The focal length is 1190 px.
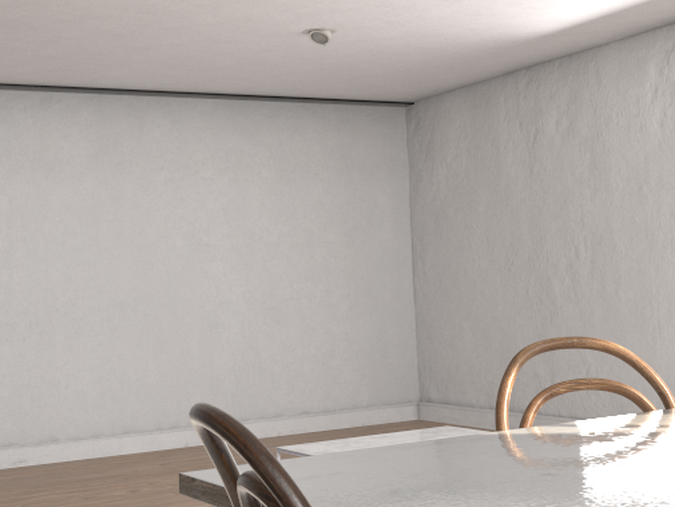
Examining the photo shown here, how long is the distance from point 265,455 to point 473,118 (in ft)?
24.6

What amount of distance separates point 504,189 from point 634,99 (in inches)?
56.9

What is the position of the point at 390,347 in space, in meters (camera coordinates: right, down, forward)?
(0.42, 0.72, 9.20)

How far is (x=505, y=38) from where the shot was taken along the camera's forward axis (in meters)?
6.88

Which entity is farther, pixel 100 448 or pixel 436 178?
pixel 436 178

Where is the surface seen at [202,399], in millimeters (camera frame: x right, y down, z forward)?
(-938, 1016, 8482)

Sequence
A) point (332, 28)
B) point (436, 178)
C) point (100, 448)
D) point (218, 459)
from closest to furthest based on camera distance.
point (218, 459) → point (332, 28) → point (100, 448) → point (436, 178)

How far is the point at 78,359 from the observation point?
8103 mm

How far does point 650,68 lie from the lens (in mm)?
6833

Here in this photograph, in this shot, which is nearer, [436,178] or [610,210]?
[610,210]

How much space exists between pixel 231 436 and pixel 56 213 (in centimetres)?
710

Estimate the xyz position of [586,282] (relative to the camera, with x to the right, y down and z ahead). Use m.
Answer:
(1.57, 0.19, 7.43)

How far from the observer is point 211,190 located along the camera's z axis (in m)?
8.58

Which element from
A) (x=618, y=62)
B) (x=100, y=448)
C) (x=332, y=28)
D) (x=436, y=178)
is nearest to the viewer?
(x=332, y=28)

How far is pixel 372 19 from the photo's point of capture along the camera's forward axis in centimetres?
628

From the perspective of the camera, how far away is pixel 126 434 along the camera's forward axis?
8.21 m

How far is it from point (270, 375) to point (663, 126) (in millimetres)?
3489

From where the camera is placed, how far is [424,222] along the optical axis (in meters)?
9.14

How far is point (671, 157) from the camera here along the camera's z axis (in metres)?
6.70

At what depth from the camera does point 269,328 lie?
344 inches

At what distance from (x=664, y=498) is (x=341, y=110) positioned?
788 cm

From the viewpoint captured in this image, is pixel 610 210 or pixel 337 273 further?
pixel 337 273

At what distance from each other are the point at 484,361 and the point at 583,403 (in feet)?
3.66
